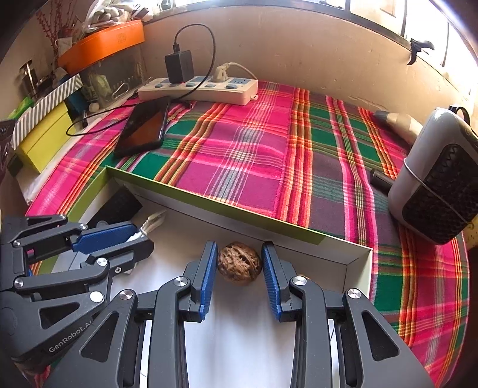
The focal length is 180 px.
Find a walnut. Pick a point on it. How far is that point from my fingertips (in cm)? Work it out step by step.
Where the fingertips would meet: at (239, 251), depth ≈ 12.9 cm
Walnut: at (239, 263), depth ≈ 10.8 cm
Forward = object depth - fingertip depth = 10.8 - 12.9 = -2.1 cm
Right of the fingertips ≈ 0.0 cm
Down from the fingertips ≈ 0.2 cm
Distance = √(forward² + right² + down²) = √((-2.1)² + 0.0² + 0.2²) = 2.1 cm
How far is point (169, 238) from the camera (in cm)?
14.2
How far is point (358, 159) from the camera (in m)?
0.201
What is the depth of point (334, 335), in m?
0.090
